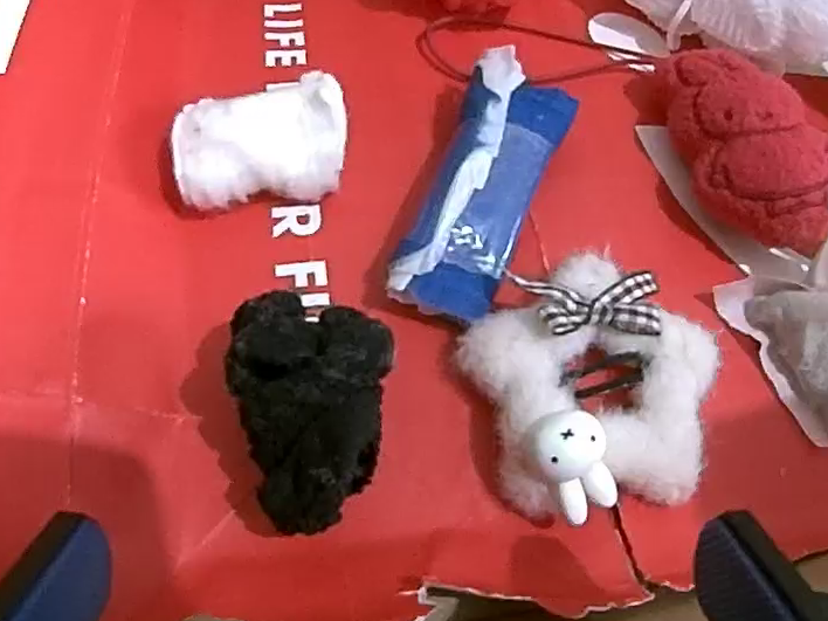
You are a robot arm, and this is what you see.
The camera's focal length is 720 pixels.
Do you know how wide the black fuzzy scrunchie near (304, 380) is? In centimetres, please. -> The black fuzzy scrunchie near (304, 380): about 2.6 centimetres.
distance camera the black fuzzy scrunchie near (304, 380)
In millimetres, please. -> The camera is 125 millimetres from the black fuzzy scrunchie near (304, 380).
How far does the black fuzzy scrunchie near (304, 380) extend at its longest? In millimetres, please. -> Somewhere around 41 millimetres.
